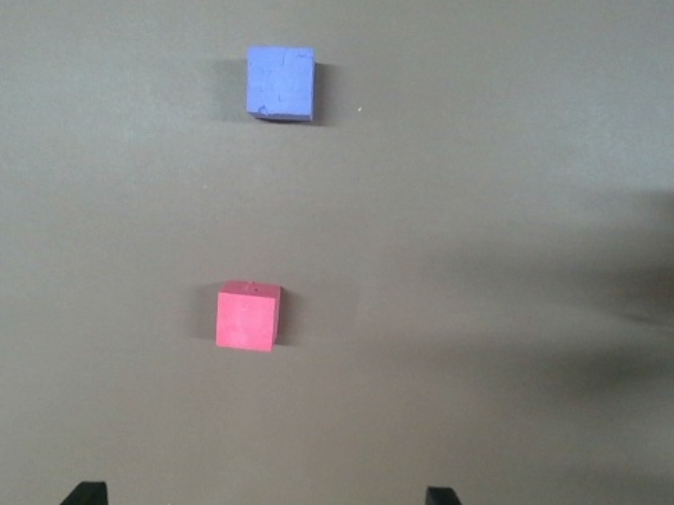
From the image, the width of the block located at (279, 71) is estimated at 6.2 centimetres.
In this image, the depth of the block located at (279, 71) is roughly 49.7 centimetres.
